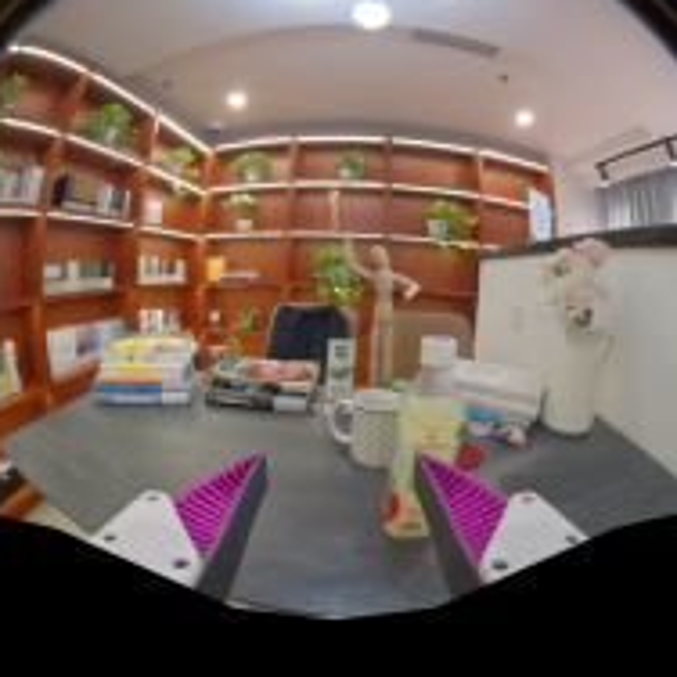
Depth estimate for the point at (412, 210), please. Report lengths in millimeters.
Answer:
2434
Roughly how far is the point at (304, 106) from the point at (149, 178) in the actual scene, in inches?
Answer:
52.2
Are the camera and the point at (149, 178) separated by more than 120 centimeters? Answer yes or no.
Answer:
yes
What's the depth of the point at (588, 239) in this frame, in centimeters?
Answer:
45.3
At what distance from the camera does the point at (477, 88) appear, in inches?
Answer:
57.1
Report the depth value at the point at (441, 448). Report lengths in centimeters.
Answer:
25.5
